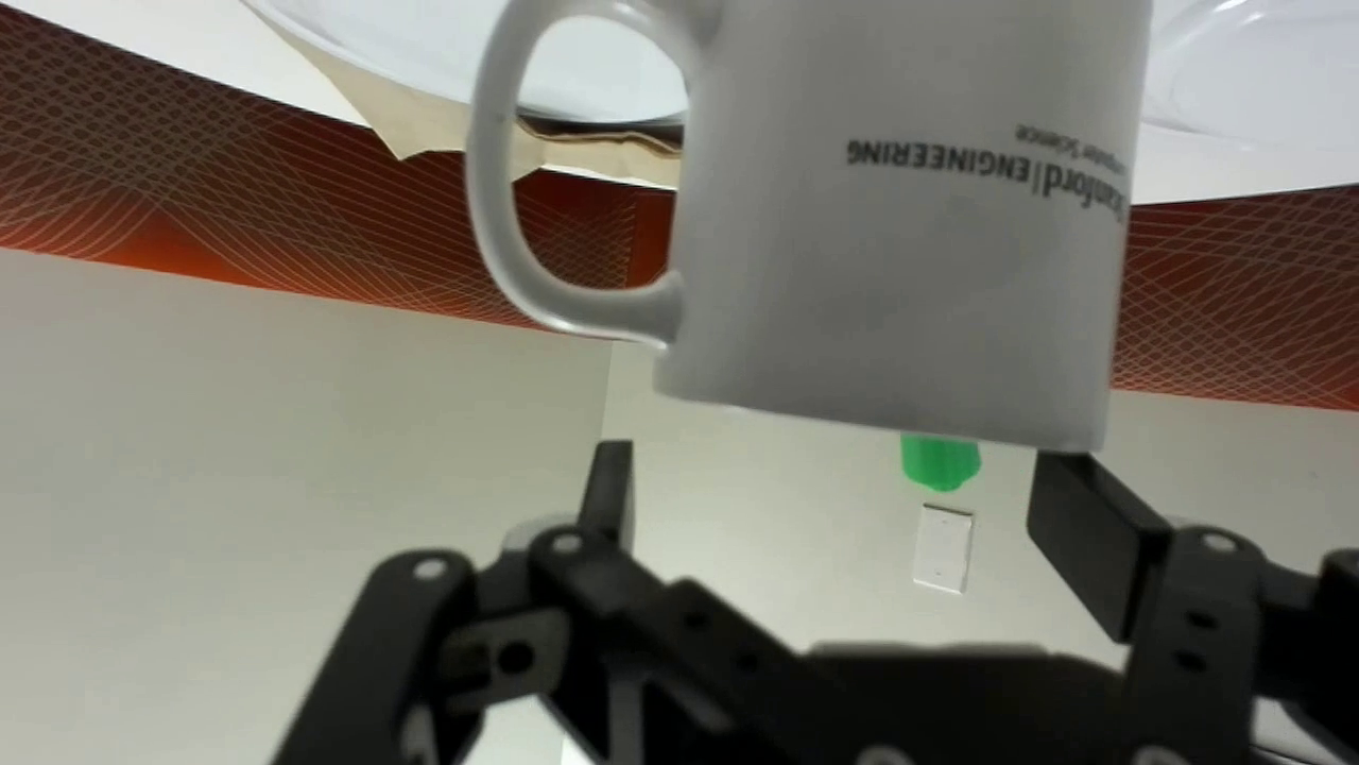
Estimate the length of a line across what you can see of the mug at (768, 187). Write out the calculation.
True size ≈ 12.0 cm
Edges: (466, 153), (1126, 228)
Size in pixels = √((1126 − 466)² + (228 − 153)²) = 664 px
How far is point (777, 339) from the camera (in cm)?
13.0
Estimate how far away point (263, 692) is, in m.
1.149
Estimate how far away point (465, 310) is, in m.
1.163
